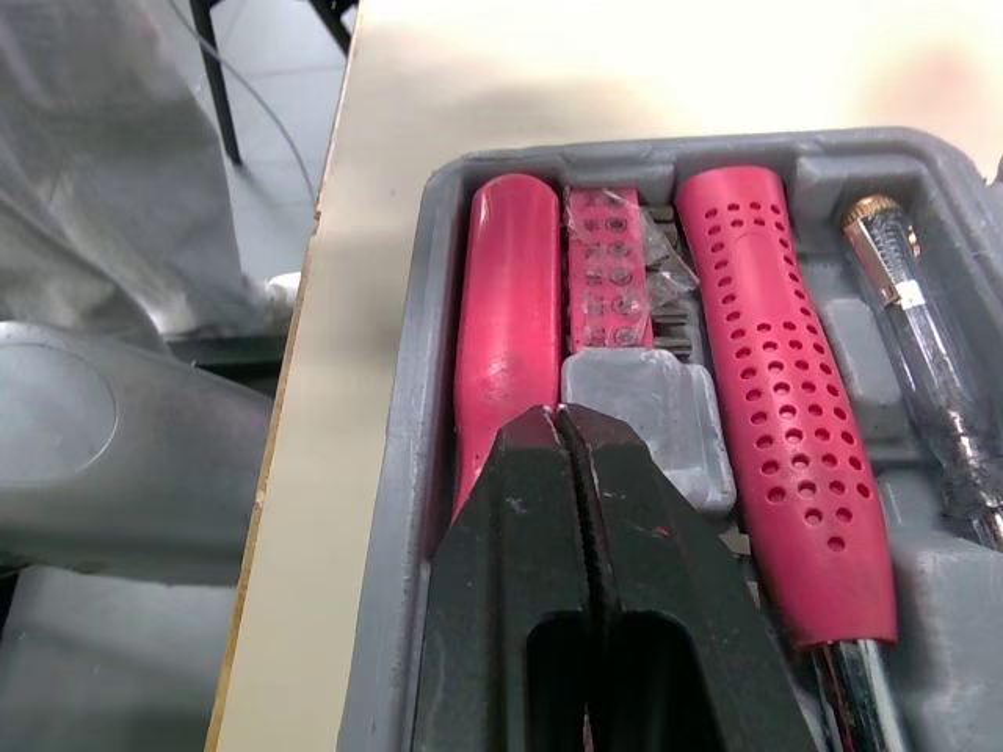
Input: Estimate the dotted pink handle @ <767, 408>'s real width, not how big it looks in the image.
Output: 2.2 cm
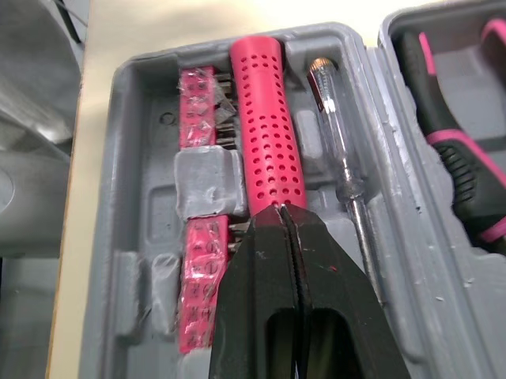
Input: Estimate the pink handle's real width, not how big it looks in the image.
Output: 2.2 cm
